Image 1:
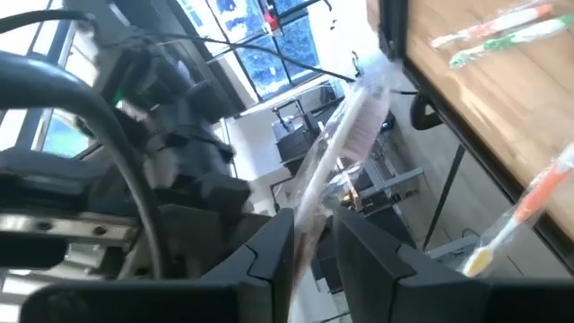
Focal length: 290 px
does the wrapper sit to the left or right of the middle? Right
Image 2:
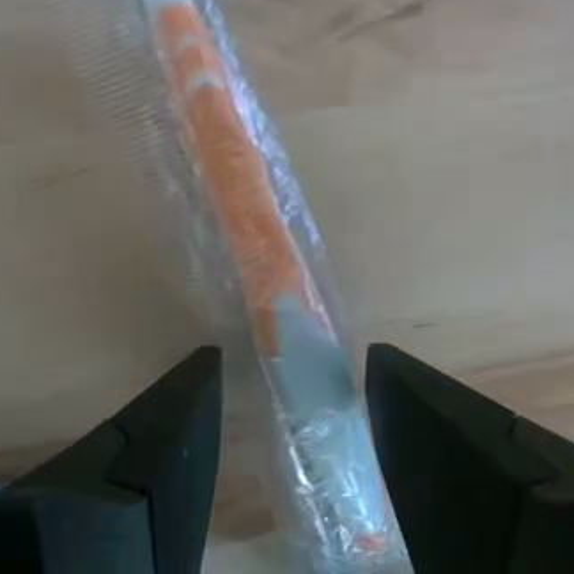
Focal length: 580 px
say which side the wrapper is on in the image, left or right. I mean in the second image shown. Left
